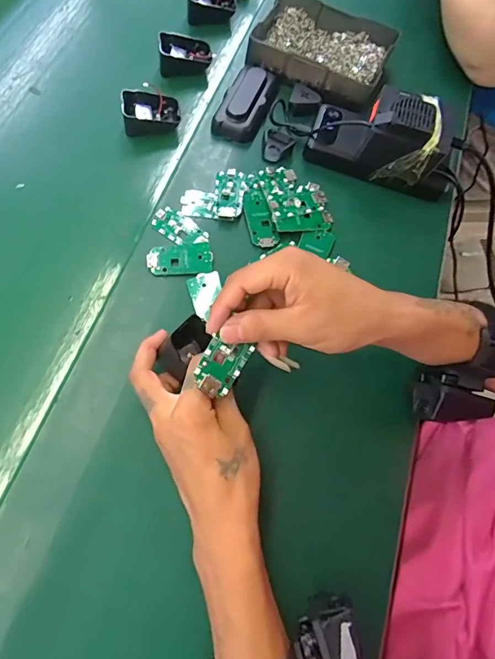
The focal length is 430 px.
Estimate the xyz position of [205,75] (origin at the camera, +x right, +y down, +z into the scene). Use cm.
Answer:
(-5.5, -33.8, 51.6)

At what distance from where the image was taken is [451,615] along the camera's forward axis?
16.37 inches

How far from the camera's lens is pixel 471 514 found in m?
0.455

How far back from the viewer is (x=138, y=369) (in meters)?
0.331

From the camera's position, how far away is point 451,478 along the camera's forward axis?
47.5cm

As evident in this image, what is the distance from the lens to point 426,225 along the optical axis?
1.597 feet

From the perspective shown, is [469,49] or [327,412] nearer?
[327,412]

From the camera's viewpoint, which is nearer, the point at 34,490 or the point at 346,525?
the point at 34,490

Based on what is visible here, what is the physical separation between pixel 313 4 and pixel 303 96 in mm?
144

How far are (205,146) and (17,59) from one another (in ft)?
0.986

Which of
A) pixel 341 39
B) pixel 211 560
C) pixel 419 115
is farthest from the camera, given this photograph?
pixel 341 39

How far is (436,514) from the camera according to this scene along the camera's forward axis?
0.456 m

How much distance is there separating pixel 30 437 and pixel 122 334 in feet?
0.379

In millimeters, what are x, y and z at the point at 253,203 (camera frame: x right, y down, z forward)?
(4, -138, 448)

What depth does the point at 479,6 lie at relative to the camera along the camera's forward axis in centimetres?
49.7

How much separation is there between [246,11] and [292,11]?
87mm

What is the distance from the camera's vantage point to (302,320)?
309 mm

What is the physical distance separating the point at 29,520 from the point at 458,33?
0.697 meters

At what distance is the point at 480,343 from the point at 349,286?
0.371ft

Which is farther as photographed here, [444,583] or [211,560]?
[444,583]

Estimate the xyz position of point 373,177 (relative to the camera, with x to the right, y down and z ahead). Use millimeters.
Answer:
(134, -171, 476)

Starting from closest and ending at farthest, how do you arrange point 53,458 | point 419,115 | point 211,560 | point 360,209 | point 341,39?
1. point 211,560
2. point 53,458
3. point 419,115
4. point 360,209
5. point 341,39

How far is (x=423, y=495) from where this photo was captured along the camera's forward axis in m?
0.467
